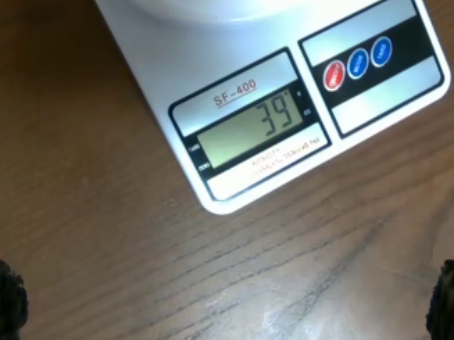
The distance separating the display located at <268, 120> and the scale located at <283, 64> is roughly 1.1 inches.
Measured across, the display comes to 0.7 inches.
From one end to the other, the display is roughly 2.0 inches.
